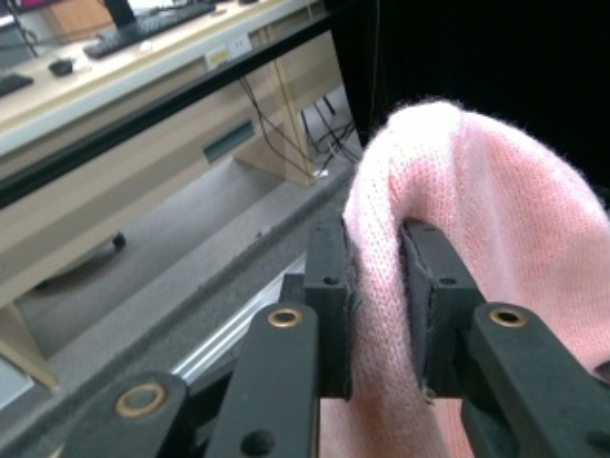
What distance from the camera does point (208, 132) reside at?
140.6cm

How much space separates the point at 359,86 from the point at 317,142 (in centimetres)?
65.6

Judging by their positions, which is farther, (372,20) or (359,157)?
(359,157)

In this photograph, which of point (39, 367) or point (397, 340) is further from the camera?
point (39, 367)

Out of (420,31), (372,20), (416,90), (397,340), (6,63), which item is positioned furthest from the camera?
(6,63)

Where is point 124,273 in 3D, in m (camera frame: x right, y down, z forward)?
(-0.699, 0.175, 1.655)

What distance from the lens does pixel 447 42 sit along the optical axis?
1.314 m

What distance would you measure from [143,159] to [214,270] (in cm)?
46.7

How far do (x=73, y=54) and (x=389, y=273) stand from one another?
156.4 cm

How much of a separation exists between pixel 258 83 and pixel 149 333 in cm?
92.6

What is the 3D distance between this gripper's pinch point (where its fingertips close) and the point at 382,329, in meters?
0.026

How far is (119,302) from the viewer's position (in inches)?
60.62

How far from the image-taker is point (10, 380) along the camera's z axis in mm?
1221

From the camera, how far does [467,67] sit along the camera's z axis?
1318 millimetres

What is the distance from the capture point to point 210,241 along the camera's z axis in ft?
5.478

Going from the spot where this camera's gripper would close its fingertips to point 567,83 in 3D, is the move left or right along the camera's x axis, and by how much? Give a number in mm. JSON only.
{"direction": "right", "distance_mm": 735}

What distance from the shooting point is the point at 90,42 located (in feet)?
4.573

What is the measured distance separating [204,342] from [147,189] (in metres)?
0.510

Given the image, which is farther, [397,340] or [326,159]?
[326,159]

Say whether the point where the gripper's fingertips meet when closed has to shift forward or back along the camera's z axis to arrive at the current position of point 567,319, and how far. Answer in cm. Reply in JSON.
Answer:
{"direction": "forward", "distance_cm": 6.6}

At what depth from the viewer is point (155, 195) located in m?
1.357

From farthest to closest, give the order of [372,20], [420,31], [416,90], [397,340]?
[416,90], [420,31], [372,20], [397,340]

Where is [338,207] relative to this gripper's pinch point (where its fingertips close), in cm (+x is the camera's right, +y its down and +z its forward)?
(11.8, -9.5, 152.6)

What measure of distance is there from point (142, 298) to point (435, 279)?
5.192 ft

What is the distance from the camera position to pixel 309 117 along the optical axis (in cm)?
219.6

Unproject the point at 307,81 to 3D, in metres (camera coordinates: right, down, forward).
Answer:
(0.014, -0.582, 1.629)

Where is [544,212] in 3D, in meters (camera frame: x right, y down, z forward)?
(0.094, -0.006, 0.156)
